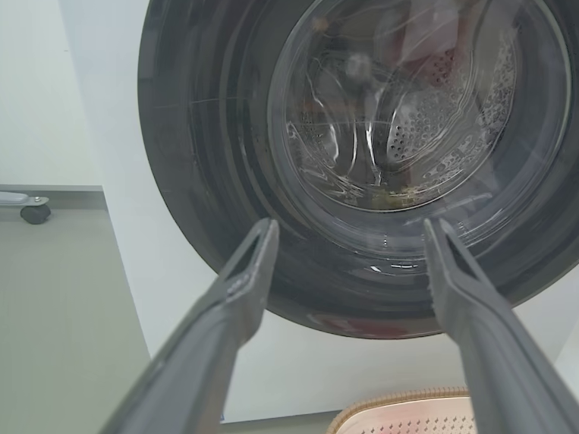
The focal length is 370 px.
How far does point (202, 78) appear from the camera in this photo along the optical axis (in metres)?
0.307

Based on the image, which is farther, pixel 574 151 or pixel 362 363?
pixel 362 363

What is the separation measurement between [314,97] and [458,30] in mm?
149

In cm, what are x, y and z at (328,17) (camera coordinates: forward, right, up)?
(30.3, 3.3, 16.4)

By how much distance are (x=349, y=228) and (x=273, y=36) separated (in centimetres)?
21.7

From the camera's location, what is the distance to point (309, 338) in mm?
495

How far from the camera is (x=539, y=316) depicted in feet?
1.561

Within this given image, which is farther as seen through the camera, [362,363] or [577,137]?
[362,363]

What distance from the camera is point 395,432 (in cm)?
47.2

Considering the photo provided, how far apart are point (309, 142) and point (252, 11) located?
13.4 centimetres

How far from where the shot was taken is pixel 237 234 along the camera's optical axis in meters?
0.382

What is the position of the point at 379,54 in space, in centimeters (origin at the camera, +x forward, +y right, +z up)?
(34.4, 8.5, 15.5)

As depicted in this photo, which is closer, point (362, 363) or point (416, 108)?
point (416, 108)

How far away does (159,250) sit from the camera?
1.393 feet

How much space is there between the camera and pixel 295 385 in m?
0.553

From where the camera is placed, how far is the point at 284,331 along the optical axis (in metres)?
0.489

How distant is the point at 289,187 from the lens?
38.9cm

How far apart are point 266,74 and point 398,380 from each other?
47.3cm

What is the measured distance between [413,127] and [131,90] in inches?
10.75

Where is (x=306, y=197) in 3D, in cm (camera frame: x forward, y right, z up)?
(40.3, 2.0, 2.1)

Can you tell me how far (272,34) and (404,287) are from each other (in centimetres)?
29.7
